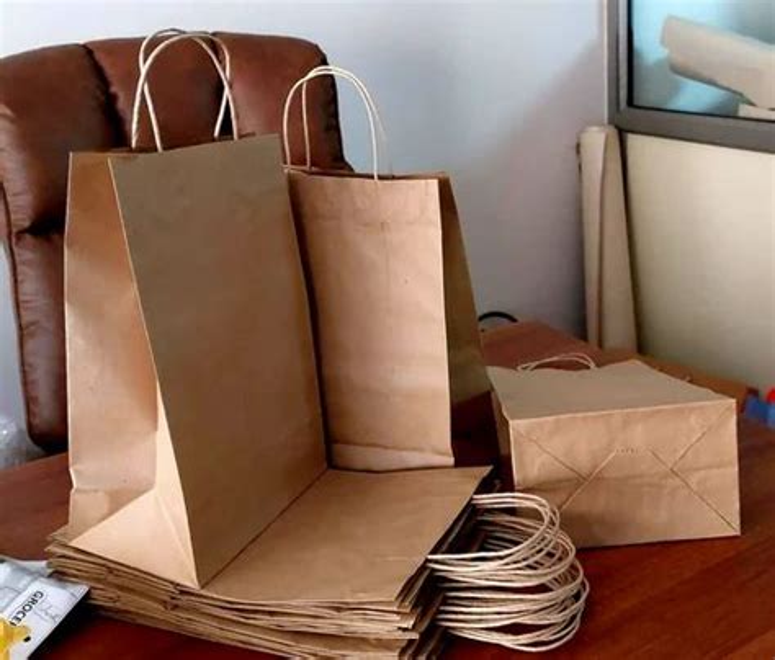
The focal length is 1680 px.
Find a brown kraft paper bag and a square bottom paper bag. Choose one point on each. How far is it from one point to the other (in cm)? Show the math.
Brown kraft paper bag: pixel (183, 356), depth ≈ 122.3 cm
Square bottom paper bag: pixel (620, 453), depth ≈ 133.2 cm
Offset across the image ≈ 34.2 cm
Depth offset = 133.2 - 122.3 = 10.9 cm
Distance = √(offset across the image² + depth offset²) = √(34.2² + 10.9²) = 35.9 cm
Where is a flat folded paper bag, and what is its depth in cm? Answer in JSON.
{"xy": [349, 539], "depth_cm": 126.8}
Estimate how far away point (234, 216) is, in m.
1.30
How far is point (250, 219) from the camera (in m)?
1.32
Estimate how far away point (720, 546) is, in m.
1.34
